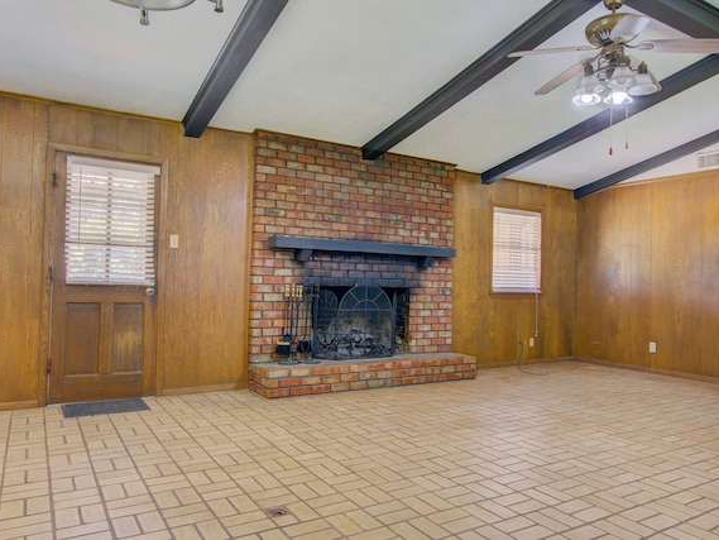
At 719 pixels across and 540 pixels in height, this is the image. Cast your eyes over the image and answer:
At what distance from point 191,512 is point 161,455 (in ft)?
2.73

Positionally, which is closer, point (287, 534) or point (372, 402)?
point (287, 534)

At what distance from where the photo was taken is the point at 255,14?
3.07 metres

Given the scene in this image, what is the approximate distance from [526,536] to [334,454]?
50.2 inches

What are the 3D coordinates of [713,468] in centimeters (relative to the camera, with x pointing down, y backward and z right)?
(117, -297, 209)

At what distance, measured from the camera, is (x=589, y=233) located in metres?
7.11

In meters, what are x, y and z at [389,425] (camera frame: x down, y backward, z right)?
(1.14, -3.70, 0.22)

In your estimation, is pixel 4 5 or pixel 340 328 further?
pixel 340 328

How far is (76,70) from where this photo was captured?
3.67 m

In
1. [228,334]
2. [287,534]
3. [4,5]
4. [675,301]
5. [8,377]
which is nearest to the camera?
[287,534]

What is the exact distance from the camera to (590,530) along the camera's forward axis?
7.10ft

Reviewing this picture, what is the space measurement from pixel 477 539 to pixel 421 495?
18.1 inches

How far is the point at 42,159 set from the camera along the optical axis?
4.03 metres

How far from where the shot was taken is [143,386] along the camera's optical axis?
14.5 feet

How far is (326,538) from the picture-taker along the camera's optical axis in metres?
2.05

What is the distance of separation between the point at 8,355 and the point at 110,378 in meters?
0.76

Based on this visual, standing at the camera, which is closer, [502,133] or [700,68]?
[700,68]

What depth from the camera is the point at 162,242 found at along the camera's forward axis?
14.7 ft

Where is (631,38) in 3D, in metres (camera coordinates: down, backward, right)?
(-1.31, -2.85, 1.54)

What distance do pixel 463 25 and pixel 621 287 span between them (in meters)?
4.64

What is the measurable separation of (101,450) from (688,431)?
4.05m

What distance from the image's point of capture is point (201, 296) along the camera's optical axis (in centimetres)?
464

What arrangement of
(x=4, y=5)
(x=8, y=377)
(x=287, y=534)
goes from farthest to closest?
(x=8, y=377), (x=4, y=5), (x=287, y=534)
